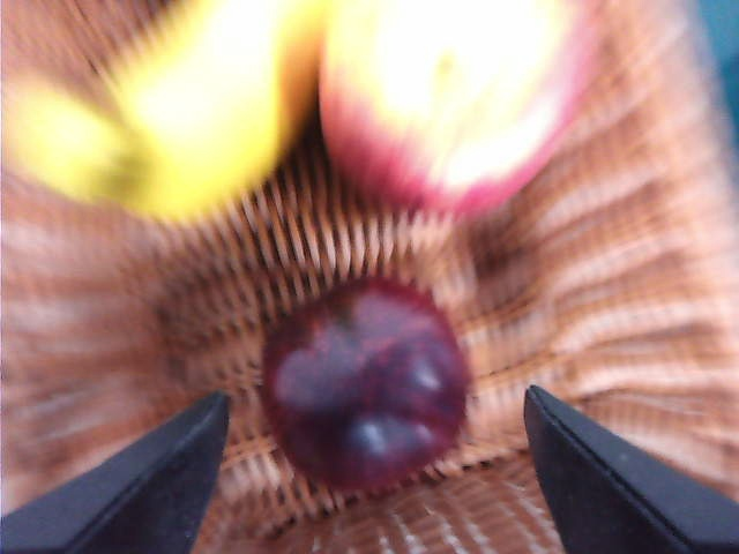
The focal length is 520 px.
Which one is more distant from the lens: the surface at <35, 524> or the surface at <16, 284>?
Answer:
The surface at <16, 284>
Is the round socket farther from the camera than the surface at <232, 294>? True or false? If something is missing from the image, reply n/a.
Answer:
n/a
Give a pixel on the plum, and its distance along the optical axis in millimeters. If something is missing from the image, reply n/a.
Answer:
<365, 386>, 132 mm
How long would a straight line from the surface at <551, 72> to the surface at <561, 40> be, in millimeters?
Answer:
9 mm
